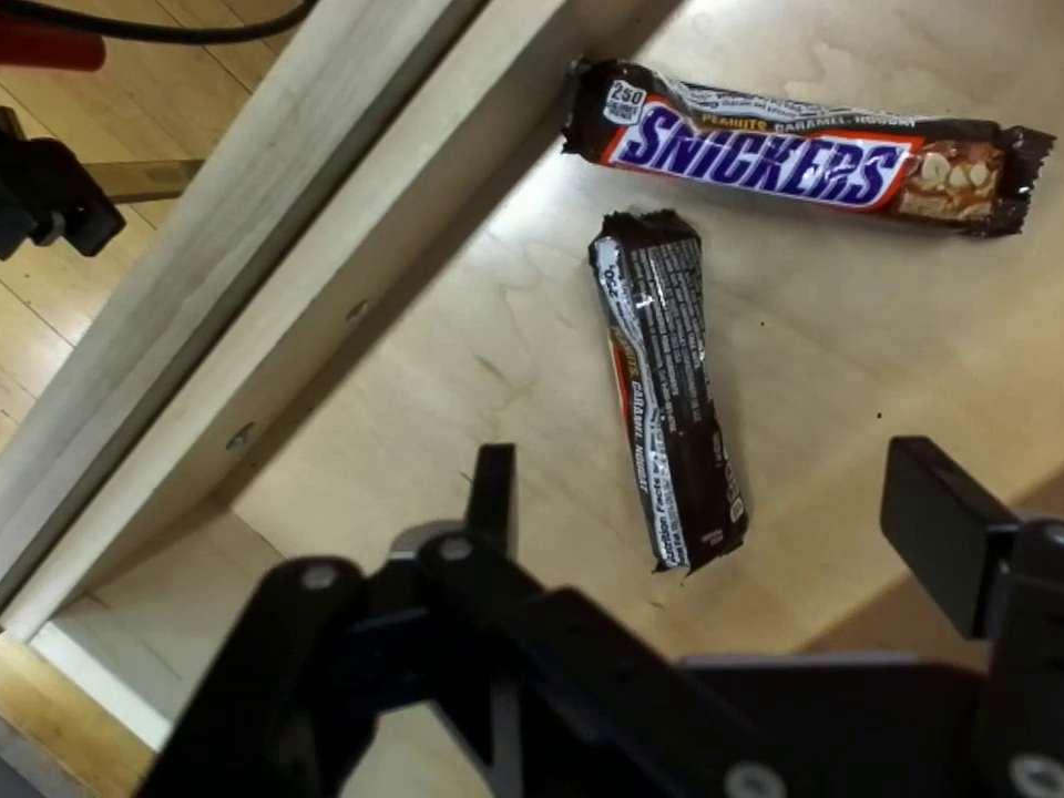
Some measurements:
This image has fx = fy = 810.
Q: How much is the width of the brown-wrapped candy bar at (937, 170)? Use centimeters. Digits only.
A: 2.6
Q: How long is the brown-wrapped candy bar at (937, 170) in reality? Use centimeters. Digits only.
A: 12.8
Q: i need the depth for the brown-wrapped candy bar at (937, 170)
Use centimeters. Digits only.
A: 22.1
